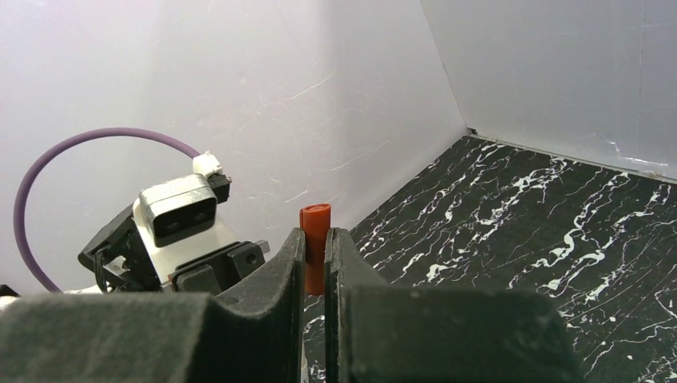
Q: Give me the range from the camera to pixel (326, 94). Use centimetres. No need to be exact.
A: Approx. 74cm
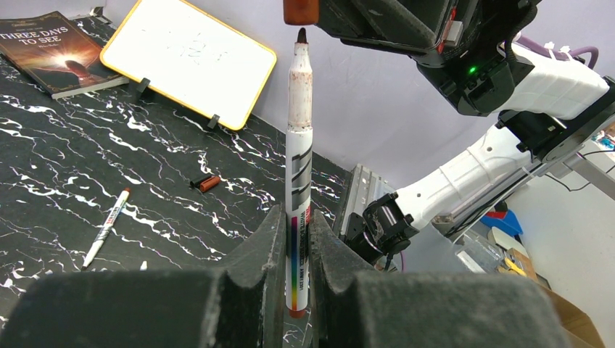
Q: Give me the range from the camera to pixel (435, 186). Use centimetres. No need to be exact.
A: Approx. 49cm
